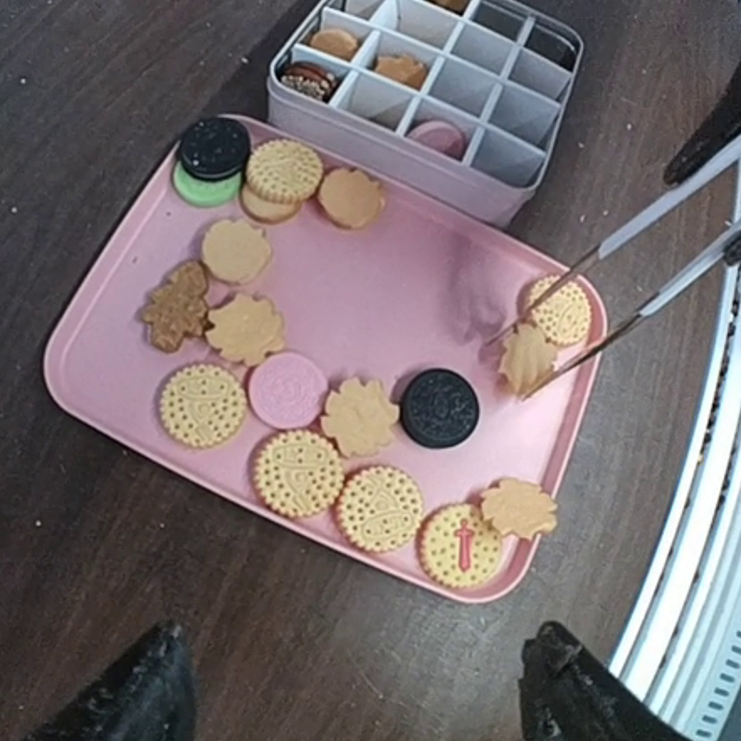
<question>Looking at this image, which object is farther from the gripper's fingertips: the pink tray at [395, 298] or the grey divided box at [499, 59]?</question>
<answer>the grey divided box</answer>
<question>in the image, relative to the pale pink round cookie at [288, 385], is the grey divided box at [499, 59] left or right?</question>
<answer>right</answer>
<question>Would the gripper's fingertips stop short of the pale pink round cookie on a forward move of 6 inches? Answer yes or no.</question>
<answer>yes</answer>
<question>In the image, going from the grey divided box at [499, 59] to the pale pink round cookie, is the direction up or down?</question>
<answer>down</answer>
